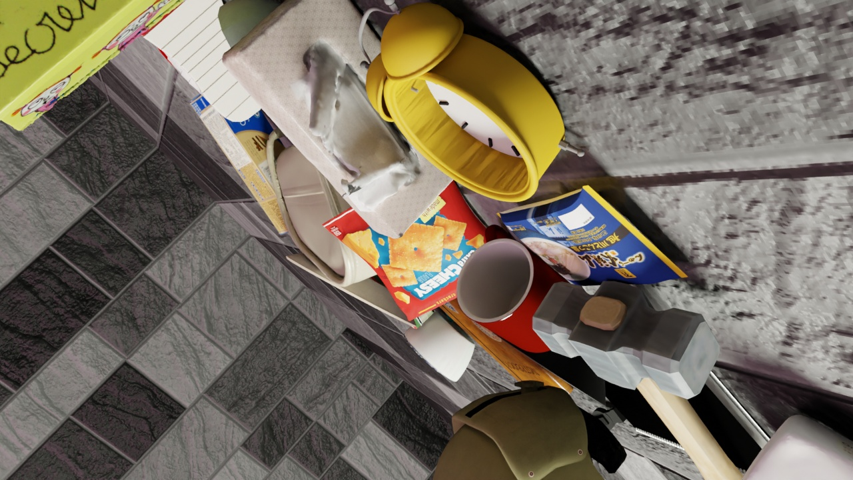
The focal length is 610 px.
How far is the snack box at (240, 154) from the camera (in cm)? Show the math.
Endpoints: (195, 97), (287, 232)
Physical size ≈ 21.3 cm
Size in pixels = sqrt((287 - 195)^2 + (232 - 97)^2) = 163 px
Depth = focal length * physical size / size in pixels = 610 * 21.3 / 163 = 79.7 cm
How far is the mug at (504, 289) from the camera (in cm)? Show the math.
Endpoints: (456, 293), (549, 349)
Physical size ≈ 9.3 cm
Size in pixels = sqrt((549 - 456)^2 + (349 - 293)^2) = 109 px
Depth = focal length * physical size / size in pixels = 610 * 9.3 / 109 = 52.0 cm
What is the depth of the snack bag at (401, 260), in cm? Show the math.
Endpoints: (351, 209), (424, 314)
Physical size ≈ 12.2 cm
Size in pixels = sqrt((424 - 351)^2 + (314 - 209)^2) = 128 px
Depth = focal length * physical size / size in pixels = 610 * 12.2 / 128 = 58.1 cm
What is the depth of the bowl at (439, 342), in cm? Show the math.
Endpoints: (408, 328), (461, 376)
Physical size ≈ 11.5 cm
Size in pixels = sqrt((461 - 408)^2 + (376 - 328)^2) = 72 px
Depth = focal length * physical size / size in pixels = 610 * 11.5 / 72 = 97.4 cm
